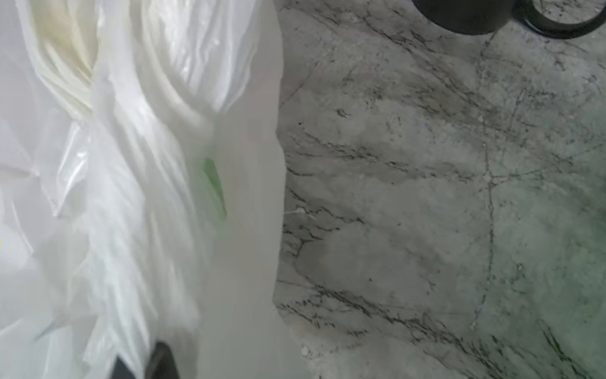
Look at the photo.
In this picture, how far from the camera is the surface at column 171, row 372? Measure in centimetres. 8.6
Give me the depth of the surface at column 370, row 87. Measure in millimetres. 401
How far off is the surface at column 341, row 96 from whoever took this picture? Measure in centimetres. 39.4
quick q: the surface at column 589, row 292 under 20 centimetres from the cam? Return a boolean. false
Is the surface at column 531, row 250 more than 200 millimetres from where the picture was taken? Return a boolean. true
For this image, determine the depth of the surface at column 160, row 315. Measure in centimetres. 9.5
